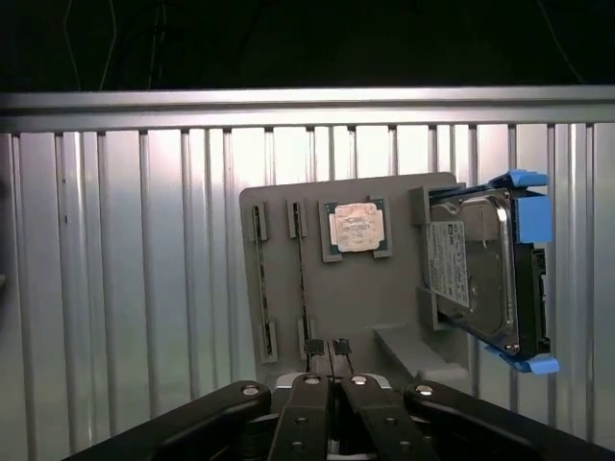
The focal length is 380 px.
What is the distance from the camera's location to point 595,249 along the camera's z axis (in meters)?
0.38

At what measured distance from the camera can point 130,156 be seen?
356 mm

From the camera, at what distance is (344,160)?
14.27 inches

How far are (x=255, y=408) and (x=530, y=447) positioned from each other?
0.06 m

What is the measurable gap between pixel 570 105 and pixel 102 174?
0.46 m

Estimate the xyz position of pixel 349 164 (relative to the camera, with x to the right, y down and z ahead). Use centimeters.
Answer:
(4.1, -6.8, 36.3)

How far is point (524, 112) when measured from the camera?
36.8 centimetres

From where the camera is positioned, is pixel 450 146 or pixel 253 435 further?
pixel 450 146

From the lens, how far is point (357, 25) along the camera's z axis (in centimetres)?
114.0

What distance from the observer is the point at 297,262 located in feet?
1.16

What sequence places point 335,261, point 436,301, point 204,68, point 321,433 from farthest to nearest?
point 204,68 → point 335,261 → point 436,301 → point 321,433

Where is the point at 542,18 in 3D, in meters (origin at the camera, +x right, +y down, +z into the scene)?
(0.748, -0.687, 1.185)

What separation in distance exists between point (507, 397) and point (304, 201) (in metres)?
0.28

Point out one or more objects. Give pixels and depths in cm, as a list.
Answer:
- grey tray (384,307): 35.9 cm
- cpu (356,228): 34.3 cm
- ram stick (301,279): 35.2 cm

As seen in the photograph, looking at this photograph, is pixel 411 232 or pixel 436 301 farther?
pixel 411 232

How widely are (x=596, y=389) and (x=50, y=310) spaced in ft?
1.79

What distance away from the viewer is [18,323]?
355 millimetres

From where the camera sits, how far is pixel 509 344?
223mm
